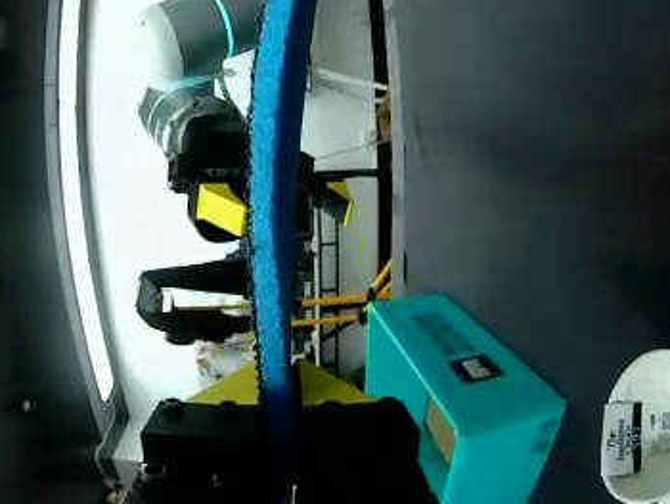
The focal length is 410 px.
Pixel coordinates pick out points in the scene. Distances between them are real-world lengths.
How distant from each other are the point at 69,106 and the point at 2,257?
4.463 feet

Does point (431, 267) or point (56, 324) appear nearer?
point (431, 267)

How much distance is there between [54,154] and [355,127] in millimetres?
2291

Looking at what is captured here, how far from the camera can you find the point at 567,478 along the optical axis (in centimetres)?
35.2

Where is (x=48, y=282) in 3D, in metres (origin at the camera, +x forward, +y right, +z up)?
(2.630, -2.244, -0.307)

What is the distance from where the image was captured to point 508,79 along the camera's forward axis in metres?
0.446

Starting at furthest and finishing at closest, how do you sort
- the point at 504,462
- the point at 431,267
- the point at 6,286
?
1. the point at 6,286
2. the point at 431,267
3. the point at 504,462

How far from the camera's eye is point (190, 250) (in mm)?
3065

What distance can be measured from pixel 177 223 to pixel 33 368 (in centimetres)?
191.5

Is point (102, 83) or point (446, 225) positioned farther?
point (102, 83)

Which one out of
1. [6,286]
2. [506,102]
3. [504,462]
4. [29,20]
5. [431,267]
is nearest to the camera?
[504,462]

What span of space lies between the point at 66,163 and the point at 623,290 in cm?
317.7

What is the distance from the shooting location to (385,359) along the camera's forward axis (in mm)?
732

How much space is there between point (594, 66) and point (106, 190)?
3.300 metres

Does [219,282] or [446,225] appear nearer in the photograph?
[446,225]

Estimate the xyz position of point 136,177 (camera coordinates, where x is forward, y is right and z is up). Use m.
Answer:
(2.852, -1.541, 0.565)

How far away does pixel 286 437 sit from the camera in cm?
8.6

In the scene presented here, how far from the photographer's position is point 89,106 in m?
2.638

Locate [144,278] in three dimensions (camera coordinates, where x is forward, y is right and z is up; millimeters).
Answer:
(2237, -1132, -181)

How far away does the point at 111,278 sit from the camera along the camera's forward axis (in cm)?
304.8

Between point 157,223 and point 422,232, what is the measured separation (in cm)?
268.9

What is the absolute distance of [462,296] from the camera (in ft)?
2.103

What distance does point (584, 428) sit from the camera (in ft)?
1.119
